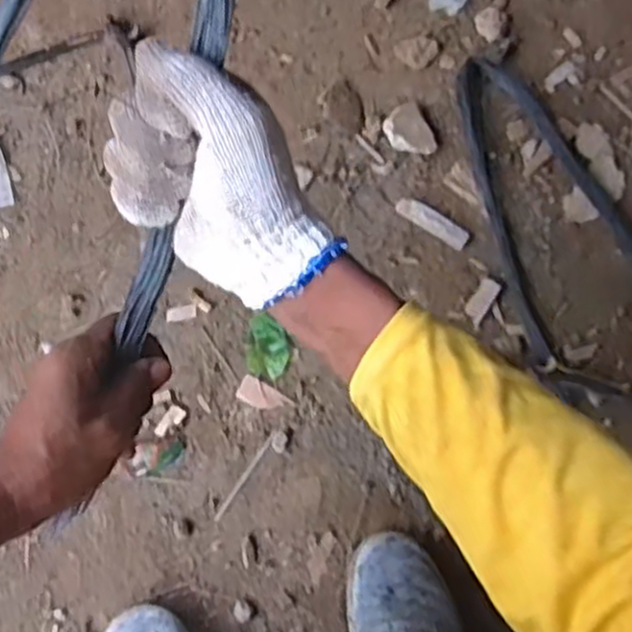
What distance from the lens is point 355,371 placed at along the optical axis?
1.284 feet

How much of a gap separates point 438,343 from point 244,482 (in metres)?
0.46

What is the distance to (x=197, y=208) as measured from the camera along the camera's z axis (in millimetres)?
374

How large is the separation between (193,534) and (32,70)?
560 mm

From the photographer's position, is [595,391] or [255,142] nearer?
[255,142]

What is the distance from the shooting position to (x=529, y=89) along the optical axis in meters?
0.96

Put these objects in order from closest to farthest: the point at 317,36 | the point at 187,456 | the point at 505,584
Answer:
the point at 505,584, the point at 187,456, the point at 317,36

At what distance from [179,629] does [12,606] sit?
6.46 inches

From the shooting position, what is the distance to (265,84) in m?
0.91

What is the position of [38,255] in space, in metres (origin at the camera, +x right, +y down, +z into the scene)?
(-0.309, -0.067, 0.792)

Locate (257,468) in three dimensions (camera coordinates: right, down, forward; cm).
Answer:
(-6.5, 15.1, 79.0)

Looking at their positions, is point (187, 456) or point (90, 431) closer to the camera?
point (90, 431)

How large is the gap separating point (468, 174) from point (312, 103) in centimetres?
20.3

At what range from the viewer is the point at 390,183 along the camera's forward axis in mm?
900

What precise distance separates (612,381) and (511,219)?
0.20m

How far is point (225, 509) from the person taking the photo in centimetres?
77.5

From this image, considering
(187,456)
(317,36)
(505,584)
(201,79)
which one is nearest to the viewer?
(201,79)

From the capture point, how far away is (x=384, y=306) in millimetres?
379

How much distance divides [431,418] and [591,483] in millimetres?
69

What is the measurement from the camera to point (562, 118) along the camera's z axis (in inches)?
38.10

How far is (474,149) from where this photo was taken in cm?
92.6

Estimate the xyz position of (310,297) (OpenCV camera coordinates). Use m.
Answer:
(-0.005, -0.011, 0.385)
